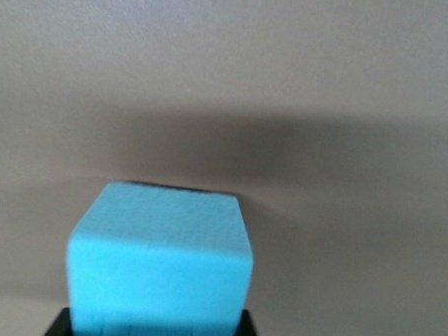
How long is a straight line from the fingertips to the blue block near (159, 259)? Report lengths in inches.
1.9 inches
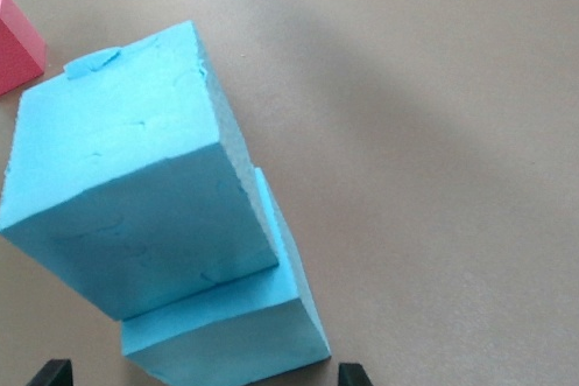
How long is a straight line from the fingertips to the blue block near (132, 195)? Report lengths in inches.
3.3 inches
